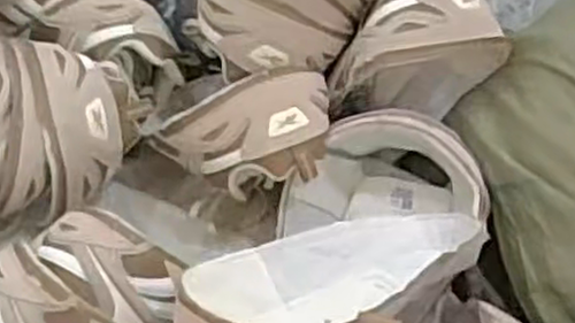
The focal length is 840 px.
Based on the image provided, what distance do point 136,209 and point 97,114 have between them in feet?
0.377

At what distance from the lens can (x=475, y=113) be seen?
2.607 ft

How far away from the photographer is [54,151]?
742 millimetres

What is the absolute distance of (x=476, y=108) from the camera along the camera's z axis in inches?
31.45

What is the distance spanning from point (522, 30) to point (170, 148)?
0.358 m

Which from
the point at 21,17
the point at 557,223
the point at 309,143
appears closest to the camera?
the point at 557,223

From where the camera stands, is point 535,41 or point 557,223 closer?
point 557,223

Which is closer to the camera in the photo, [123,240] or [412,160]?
[123,240]

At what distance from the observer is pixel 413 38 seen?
753 mm

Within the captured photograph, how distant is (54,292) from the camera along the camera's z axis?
2.058ft

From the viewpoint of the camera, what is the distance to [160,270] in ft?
2.218

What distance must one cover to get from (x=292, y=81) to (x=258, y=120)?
1.88 inches

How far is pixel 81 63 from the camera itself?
0.766m

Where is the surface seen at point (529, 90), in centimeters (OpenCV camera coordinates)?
(21.9, -6.5, 76.8)

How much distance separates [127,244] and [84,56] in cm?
20.3

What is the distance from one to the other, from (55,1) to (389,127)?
1.115 feet

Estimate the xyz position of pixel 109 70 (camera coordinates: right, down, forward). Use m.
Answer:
(-0.167, -0.085, 0.776)

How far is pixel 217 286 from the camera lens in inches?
26.99

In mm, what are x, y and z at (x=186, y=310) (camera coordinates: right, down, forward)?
(-72, 107, 600)

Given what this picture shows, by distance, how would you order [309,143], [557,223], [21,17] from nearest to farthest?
[557,223]
[309,143]
[21,17]

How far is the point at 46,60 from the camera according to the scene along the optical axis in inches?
29.47

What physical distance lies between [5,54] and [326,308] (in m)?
0.360
